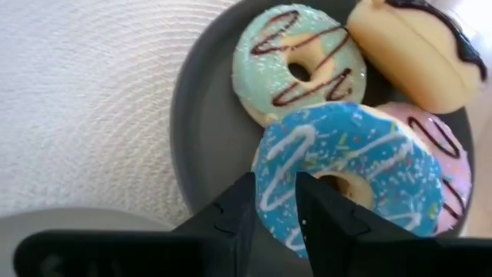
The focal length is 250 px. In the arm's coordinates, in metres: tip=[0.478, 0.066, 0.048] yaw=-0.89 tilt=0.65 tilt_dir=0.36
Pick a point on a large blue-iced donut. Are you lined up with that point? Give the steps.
Large blue-iced donut: at (337, 138)
Going straight down, the gripper lands at: (265, 185)
Gap right in the image ~ 0.023 m
Gap up in the image ~ 0.017 m
Image right, in the arm's axes = (cos(yaw), sin(yaw)) = (cos(-0.89), sin(-0.89)) = (0.629, -0.777)
Image up, in the arm's axes = (-sin(yaw), cos(yaw)) = (0.777, 0.629)
Move = gap right * image right + gap up * image up = 0.023 * (0.629, -0.777) + 0.017 * (0.777, 0.629) = (0.028, -0.007) m
New position = tip + move = (0.478, 0.066) + (0.028, -0.007) = (0.506, 0.059) m
Length of the move = sqrt(0.028**2 + (-0.007)**2) = 0.029 m
Lined up (within 0.02 m)? 0.029 >= 0.02, so no
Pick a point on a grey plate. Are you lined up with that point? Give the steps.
Grey plate: at (216, 134)
Going straight down, the gripper lands at: (265, 185)
Gap right in the image ~ -0.021 m
Gap up in the image ~ 0.033 m
Image right, in the arm's axes = (cos(yaw), sin(yaw)) = (cos(-0.89), sin(-0.89)) = (0.629, -0.777)
Image up, in the arm's axes = (-sin(yaw), cos(yaw)) = (0.777, 0.629)
Move = gap right * image right + gap up * image up = -0.021 * (0.629, -0.777) + 0.033 * (0.777, 0.629) = (0.012, 0.037) m
New position = tip + move = (0.478, 0.066) + (0.012, 0.037) = (0.490, 0.103) m
Length of the move = sqrt(0.012**2 + 0.037**2) = 0.039 m
Lined up (within 0.02 m)? 0.039 >= 0.02, so no
